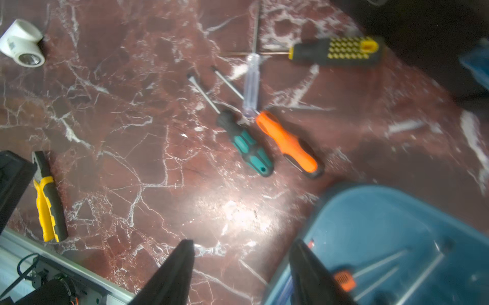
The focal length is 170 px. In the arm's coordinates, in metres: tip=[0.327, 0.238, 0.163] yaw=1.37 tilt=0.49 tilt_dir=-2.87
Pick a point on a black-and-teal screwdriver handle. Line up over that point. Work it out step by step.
Black-and-teal screwdriver handle: at (252, 151)
Where the gripper would land: (267, 185)
Error right in the picture ~ -0.015 m
Error up in the picture ~ 0.046 m
Picture right, in the arm's axes = (cos(yaw), sin(yaw)) = (cos(1.37), sin(1.37)) = (0.199, 0.980)
Picture up, in the arm's axes = (-sin(yaw), cos(yaw)) = (-0.980, 0.199)
Move = error right * picture right + error up * picture up = -0.015 * (0.199, 0.980) + 0.046 * (-0.980, 0.199) = (-0.048, -0.006) m
New position = tip + move = (0.327, 0.238) + (-0.048, -0.006) = (0.279, 0.232) m
Distance to move = sqrt((-0.048)**2 + (-0.006)**2) = 0.048 m
Lined up before the move (within 0.02 m)? 0.048 >= 0.02, so no
